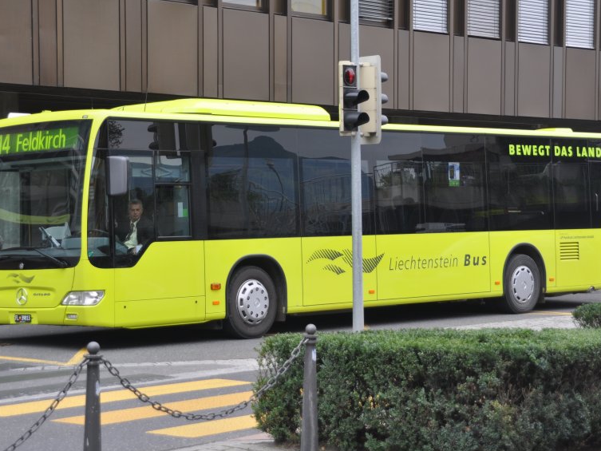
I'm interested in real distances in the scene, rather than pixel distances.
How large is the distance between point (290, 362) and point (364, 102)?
639 cm

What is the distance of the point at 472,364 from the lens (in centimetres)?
685

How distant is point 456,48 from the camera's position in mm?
26541

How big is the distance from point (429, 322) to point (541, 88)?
39.9ft

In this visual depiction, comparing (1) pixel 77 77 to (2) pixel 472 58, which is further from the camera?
(2) pixel 472 58

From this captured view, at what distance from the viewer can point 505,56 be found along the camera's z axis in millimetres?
27605

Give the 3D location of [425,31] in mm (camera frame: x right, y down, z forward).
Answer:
(2908, -4530, 25977)

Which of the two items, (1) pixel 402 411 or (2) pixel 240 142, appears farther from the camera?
(2) pixel 240 142

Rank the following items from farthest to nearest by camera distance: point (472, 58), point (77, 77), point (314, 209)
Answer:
point (472, 58)
point (77, 77)
point (314, 209)

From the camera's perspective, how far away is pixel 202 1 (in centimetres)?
2168

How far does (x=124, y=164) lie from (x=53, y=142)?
1155 mm

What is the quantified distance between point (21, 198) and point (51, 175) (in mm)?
604

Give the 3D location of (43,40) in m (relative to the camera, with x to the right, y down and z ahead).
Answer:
(-4.48, -3.23, 19.39)

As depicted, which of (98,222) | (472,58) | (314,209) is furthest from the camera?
(472,58)

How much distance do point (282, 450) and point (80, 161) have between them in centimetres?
694

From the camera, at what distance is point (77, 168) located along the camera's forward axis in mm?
13605

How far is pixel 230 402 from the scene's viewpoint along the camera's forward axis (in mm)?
9969

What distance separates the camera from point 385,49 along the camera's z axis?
25167mm

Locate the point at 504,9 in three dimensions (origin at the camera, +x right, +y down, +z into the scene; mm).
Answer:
(5028, -5343, 27473)

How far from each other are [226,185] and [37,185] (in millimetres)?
2480

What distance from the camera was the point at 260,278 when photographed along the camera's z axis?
15348 millimetres

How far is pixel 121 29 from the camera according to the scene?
67.1 ft
